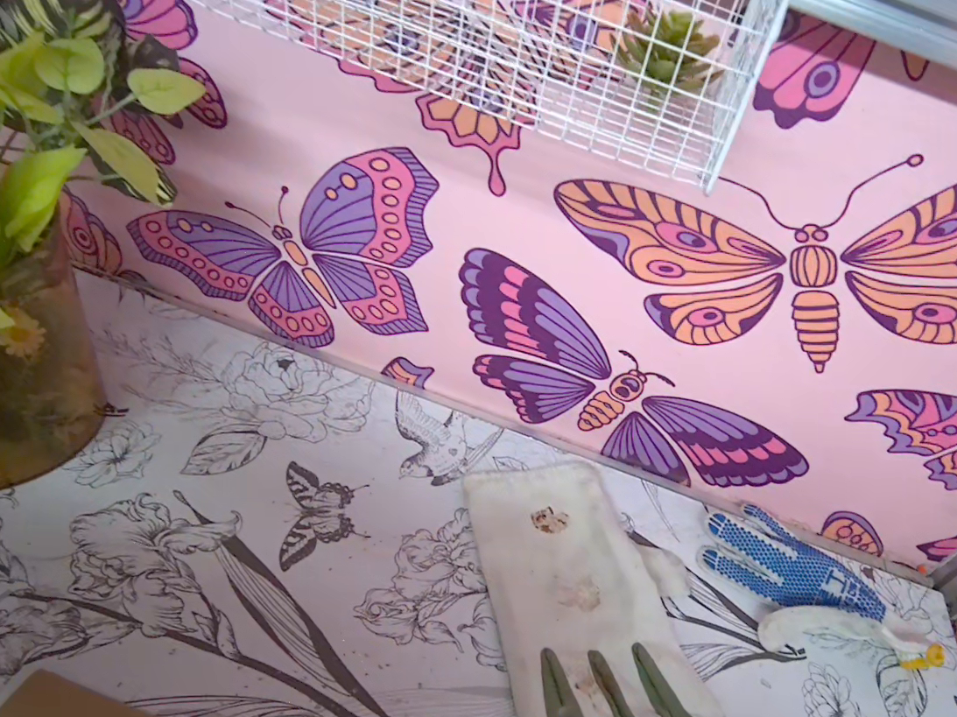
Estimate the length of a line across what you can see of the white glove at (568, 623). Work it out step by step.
Physical span: about 13.2 cm
Edges: (501, 640), (660, 601)
Apparent span = sqrt((660 - 501)^2 + (640 - 601)^2) = 164 px
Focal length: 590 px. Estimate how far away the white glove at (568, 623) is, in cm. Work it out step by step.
Distance = focal length * physical span / apparent span = 590 * 13.2 / 164 = 47.5 cm
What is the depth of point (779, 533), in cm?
58.6
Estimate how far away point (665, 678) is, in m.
0.447
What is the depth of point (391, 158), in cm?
48.0
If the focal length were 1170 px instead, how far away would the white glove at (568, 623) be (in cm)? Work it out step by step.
Distance = focal length * physical span / apparent span = 1170 * 13.2 / 164 = 94.2 cm
